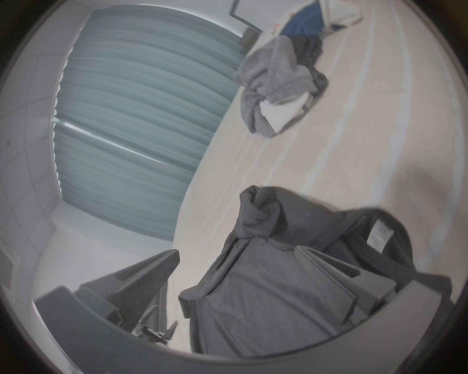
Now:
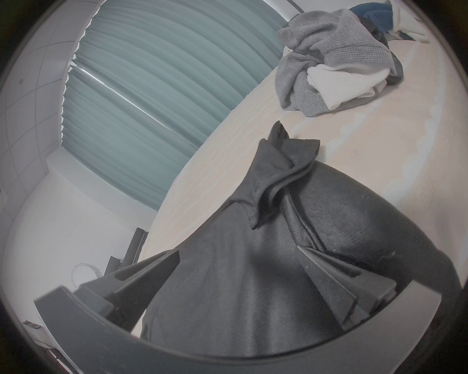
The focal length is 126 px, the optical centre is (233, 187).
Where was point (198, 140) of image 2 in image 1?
[191, 166]
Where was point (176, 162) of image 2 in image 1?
[177, 190]
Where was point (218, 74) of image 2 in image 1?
[194, 103]
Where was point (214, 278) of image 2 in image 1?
[235, 256]
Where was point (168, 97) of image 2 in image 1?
[154, 134]
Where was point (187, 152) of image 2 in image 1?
[184, 179]
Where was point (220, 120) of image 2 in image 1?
[207, 144]
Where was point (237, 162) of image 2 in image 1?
[231, 180]
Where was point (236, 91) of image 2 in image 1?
[214, 114]
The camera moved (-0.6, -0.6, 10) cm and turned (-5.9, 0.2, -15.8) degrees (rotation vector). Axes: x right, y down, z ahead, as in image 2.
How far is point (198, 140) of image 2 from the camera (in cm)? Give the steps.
Match in image 1: (191, 166)
Lens distortion: small
Corrected for the turn = (191, 166) rotated by (5.9, -0.2, 15.8) degrees = (199, 141)
Shift in x = 199 − 198 = 1 px, too small to triangulate
Depth by eye ≈ 140.6 cm
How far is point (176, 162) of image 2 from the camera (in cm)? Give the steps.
Match in image 1: (177, 190)
Lens distortion: small
Corrected for the turn = (177, 190) rotated by (5.9, -0.2, 15.8) degrees = (179, 162)
Shift in x = 179 − 176 = 3 px, too small to triangulate
Depth by eye ≈ 158.2 cm
